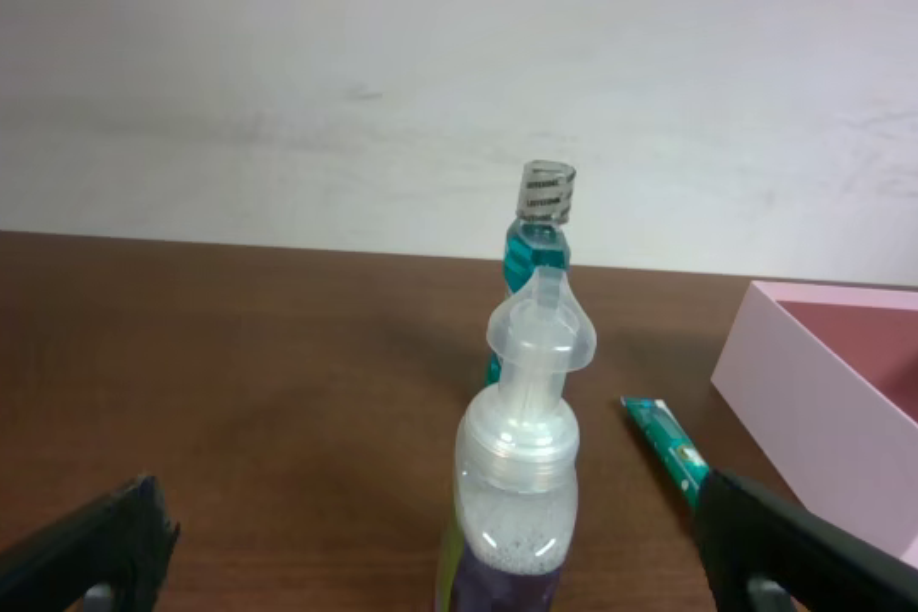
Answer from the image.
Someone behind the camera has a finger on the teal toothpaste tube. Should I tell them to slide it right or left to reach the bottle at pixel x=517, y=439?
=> left
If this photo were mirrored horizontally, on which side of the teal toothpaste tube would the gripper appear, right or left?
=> right
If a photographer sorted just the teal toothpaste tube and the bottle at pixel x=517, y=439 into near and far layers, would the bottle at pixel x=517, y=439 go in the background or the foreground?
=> the foreground
